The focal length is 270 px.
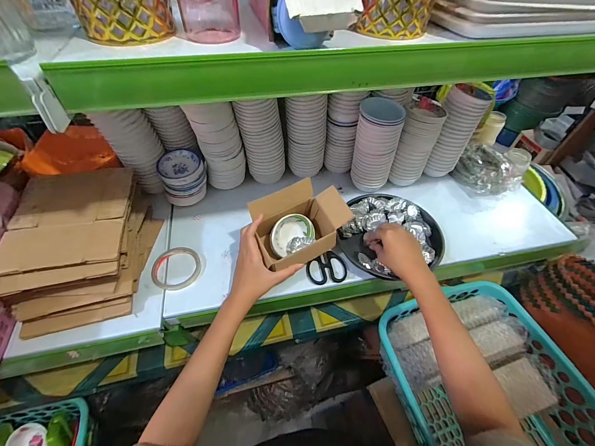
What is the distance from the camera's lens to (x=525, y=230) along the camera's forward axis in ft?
1.96

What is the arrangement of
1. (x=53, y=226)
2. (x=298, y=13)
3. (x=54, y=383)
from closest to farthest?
(x=298, y=13) → (x=53, y=226) → (x=54, y=383)

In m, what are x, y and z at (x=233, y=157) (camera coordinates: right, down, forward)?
(-0.141, -0.145, 0.604)

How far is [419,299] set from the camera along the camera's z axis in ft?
1.49

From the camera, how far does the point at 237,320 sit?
1.444ft

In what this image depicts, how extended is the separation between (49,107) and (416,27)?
0.41 metres

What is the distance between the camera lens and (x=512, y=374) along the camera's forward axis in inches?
21.05

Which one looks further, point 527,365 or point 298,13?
point 527,365

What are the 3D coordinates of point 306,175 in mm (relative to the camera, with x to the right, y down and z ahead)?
(23, -120, 687)

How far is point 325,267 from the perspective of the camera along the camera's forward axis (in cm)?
53.4

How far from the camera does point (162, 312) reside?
0.48 meters

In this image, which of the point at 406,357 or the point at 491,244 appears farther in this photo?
the point at 491,244

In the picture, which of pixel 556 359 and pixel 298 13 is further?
pixel 556 359

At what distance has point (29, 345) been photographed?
0.43m

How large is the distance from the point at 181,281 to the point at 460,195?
0.67 meters

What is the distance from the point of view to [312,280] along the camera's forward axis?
1.698 feet

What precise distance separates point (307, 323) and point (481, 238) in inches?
16.88

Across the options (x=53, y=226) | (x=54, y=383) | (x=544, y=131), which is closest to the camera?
(x=53, y=226)

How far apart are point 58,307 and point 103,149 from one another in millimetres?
398

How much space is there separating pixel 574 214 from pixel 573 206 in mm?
76

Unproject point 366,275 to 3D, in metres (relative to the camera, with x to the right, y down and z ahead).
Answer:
(0.134, 0.102, 0.527)

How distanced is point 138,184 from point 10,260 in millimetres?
250

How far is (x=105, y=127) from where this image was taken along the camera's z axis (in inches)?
20.29
